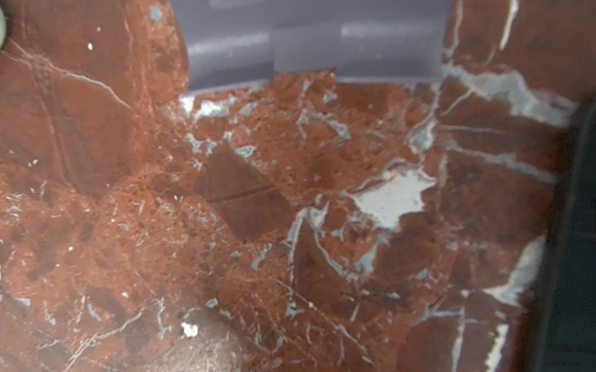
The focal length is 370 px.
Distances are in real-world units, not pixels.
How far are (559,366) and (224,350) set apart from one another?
0.093m

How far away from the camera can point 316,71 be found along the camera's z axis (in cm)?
11.9

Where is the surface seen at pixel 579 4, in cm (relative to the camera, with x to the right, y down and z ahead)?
(6.9, -4.2, 11.4)

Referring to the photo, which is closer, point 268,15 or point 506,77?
point 268,15

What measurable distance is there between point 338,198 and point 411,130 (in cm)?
2.7

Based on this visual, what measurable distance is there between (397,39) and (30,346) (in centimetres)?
16.2

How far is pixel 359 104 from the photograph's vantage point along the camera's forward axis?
0.118m

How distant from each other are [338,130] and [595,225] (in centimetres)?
6.6

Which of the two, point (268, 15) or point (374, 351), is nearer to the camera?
point (268, 15)

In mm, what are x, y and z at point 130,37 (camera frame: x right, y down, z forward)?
(-59, -48, 126)

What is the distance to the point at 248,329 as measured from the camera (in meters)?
0.121

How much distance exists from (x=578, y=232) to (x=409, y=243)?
0.038 m

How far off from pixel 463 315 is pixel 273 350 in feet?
0.188

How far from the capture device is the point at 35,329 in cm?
13.0

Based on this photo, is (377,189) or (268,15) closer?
(268,15)

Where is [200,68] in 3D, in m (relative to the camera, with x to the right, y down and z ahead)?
(-0.024, -0.027, 0.091)

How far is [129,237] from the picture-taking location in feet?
0.413

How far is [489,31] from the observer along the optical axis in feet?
0.379

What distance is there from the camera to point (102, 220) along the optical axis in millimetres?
127

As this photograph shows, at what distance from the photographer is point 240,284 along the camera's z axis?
12.2 centimetres

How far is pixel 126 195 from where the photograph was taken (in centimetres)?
12.6
